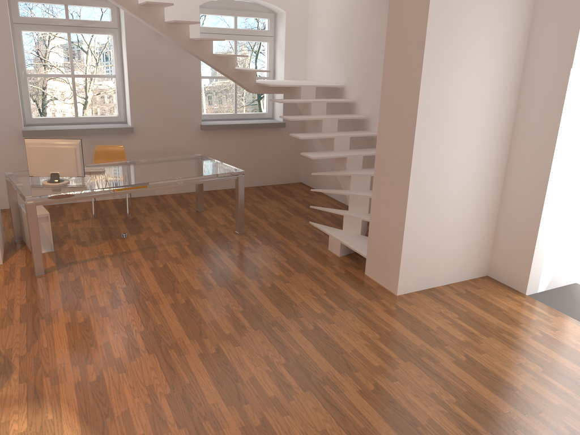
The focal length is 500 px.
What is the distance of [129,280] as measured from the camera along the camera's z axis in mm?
4592

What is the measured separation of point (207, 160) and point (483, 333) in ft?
12.2

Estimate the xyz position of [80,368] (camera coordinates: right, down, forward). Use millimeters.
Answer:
(-1387, 998, 3320)

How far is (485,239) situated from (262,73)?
20.3 ft

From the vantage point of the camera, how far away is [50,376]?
322 centimetres

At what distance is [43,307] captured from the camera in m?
4.08

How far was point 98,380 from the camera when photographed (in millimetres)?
3208

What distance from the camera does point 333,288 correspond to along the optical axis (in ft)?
15.0

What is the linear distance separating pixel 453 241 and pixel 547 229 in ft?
2.63

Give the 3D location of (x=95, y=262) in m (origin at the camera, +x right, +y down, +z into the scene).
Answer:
(-1.92, 0.44, 4.95)

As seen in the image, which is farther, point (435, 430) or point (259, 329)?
point (259, 329)

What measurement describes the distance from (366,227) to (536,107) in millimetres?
2090

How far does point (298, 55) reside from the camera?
7.63 m

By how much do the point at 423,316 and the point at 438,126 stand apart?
157 centimetres

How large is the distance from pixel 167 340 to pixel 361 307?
161cm

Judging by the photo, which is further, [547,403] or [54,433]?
[547,403]

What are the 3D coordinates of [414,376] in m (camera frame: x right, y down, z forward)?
(0.83, 1.06, 3.36)

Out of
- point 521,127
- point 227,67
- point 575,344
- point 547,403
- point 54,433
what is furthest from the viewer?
point 227,67

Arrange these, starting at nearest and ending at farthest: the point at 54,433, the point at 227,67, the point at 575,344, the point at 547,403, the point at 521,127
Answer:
1. the point at 54,433
2. the point at 547,403
3. the point at 575,344
4. the point at 521,127
5. the point at 227,67

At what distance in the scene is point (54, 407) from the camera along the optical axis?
295 centimetres

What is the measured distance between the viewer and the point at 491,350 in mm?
3699

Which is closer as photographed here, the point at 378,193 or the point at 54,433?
the point at 54,433

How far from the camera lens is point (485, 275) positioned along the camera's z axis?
4.96 metres
